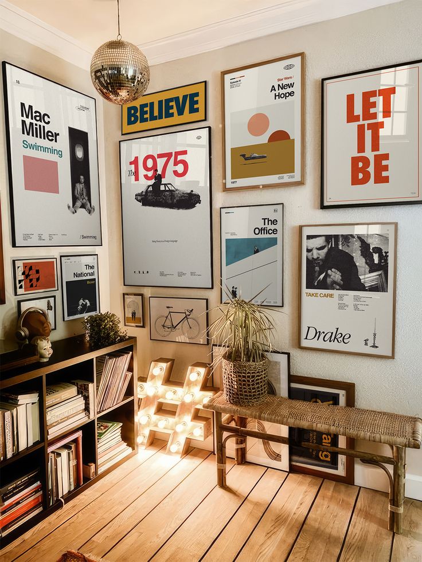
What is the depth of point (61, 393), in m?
2.27
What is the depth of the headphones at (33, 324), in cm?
230.9
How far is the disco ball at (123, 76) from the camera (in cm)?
184.5
